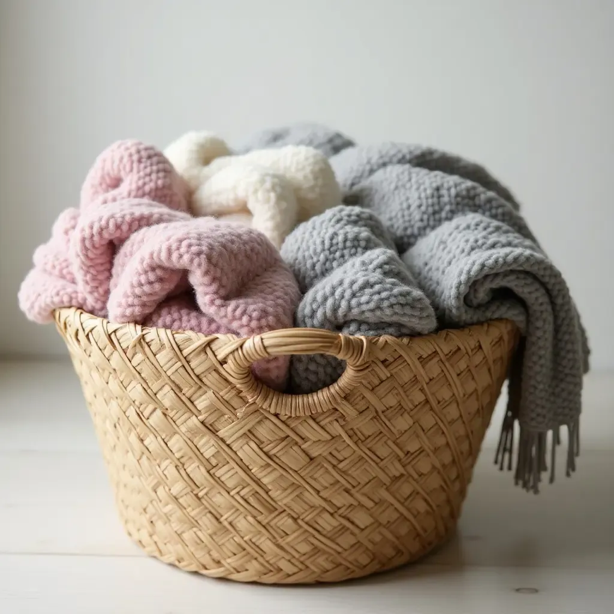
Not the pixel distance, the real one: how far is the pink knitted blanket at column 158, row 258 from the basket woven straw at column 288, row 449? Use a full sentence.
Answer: The Euclidean distance from the pink knitted blanket at column 158, row 258 to the basket woven straw at column 288, row 449 measures 22.3 cm.
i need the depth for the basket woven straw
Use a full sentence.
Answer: From the lens, the basket woven straw is about 119.4 cm away.
